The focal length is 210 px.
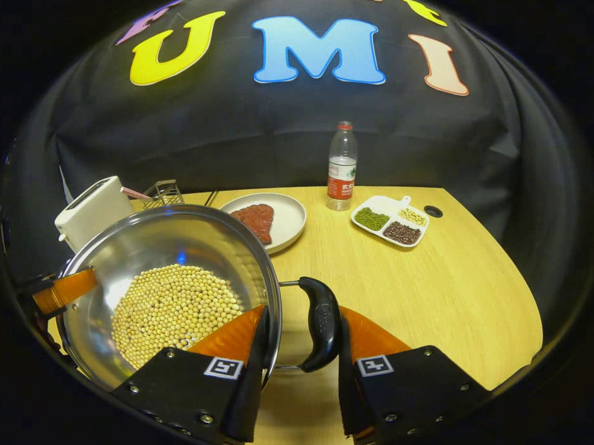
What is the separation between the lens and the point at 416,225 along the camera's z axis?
0.382 meters

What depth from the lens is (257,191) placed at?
1.904 feet

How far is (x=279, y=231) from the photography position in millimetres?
412

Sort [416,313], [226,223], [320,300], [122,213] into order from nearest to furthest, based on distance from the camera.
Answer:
[320,300] → [226,223] → [416,313] → [122,213]

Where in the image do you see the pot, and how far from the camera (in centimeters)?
(169, 243), 21.5 centimeters

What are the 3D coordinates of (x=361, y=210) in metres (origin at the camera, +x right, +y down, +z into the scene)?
(0.149, -0.031, 0.446)

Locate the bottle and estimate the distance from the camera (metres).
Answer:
(342,167), 0.404 metres

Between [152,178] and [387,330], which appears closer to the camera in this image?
[387,330]

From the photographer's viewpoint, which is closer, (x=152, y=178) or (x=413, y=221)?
(x=413, y=221)

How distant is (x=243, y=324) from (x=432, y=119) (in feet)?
2.191

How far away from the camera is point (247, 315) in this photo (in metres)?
0.116

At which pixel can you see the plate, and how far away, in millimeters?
[285,224], 428 millimeters

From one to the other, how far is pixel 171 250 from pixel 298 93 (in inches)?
19.15

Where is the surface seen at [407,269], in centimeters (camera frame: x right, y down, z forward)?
(19.6, 9.2, 30.9)

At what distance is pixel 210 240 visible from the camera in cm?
20.6

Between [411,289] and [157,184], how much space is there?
621 mm

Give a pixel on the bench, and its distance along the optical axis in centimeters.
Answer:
[445,297], 24.5 centimeters

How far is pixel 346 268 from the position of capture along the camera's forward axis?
0.328m

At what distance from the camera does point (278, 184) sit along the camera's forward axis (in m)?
0.583

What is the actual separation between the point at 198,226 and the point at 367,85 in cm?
53.9

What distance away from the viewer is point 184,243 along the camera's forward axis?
21.6 centimetres
